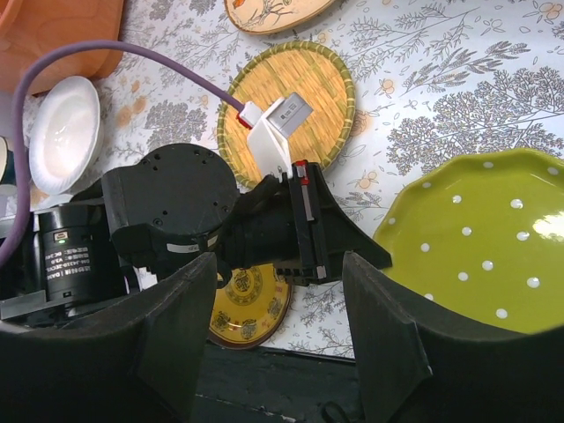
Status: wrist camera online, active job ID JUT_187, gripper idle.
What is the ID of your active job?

The active job ID is JUT_187.

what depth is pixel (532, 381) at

4.1 cm

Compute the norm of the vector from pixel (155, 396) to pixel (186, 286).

3.1 cm

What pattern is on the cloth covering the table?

It has a printed pattern of flowers and leafy sprigs on a pale background.

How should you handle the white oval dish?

Grip its rim gently and keep it level.

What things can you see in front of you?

Several plates and dishes, a patterned tablecloth, an orange container, a black mechanical device and a purple cable.

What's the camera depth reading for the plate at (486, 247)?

28.5 cm

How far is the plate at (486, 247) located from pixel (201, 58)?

44.1 cm

